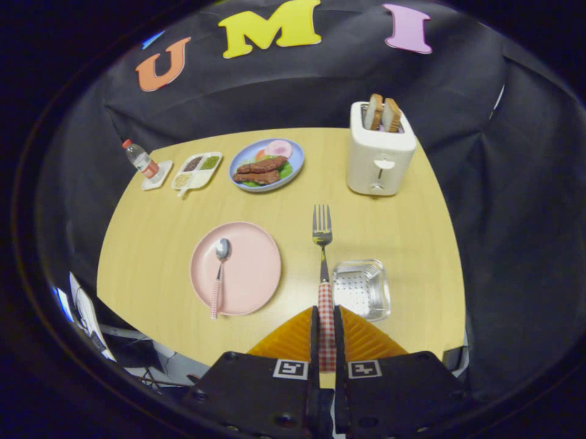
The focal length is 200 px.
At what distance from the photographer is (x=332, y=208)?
0.41m

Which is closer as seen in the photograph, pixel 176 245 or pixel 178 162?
pixel 176 245

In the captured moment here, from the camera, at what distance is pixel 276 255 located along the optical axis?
0.36 metres

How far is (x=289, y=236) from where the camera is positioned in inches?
15.41

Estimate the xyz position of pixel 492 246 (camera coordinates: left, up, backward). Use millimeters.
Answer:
(-695, -112, -416)

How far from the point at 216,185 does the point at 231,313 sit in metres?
0.37

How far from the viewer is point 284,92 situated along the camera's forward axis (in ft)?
1.77

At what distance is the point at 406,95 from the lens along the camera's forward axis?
0.46m

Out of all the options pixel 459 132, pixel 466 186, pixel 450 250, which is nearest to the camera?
pixel 450 250

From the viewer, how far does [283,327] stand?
0.340 feet

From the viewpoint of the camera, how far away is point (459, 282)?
0.27 m

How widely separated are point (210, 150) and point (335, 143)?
42.0cm

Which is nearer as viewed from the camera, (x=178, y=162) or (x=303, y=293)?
(x=303, y=293)

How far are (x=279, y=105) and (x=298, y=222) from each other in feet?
1.69

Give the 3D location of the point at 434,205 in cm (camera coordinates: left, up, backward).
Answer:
(-33.1, 4.2, -37.6)

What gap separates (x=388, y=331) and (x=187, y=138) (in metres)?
1.04

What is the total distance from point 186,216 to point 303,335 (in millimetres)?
472

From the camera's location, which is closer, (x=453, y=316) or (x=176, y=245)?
(x=453, y=316)

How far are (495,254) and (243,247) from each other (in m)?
0.79

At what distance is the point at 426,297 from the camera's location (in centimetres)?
27.2

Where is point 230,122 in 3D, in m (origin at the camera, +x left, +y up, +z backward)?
(0.272, 0.435, -0.667)

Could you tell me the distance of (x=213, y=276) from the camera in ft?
1.17

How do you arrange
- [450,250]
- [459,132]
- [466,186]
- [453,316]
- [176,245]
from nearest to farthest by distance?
[453,316] → [450,250] → [176,245] → [459,132] → [466,186]
